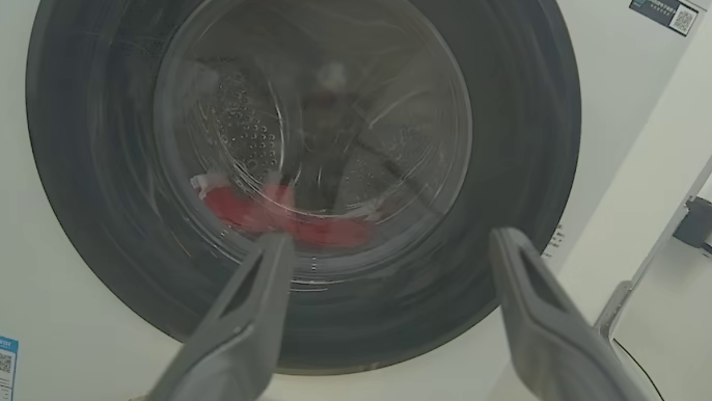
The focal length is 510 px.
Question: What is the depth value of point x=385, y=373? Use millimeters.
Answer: I'd estimate 529 millimeters.

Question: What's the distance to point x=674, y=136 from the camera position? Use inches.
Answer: Maybe 38.8 inches.

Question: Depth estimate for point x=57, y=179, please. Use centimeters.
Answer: That's 42.5 centimeters.

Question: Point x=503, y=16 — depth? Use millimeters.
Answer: About 392 millimeters from the camera.

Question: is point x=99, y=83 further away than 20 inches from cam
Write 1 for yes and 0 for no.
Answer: 0

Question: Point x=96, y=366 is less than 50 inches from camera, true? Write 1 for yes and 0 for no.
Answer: 1

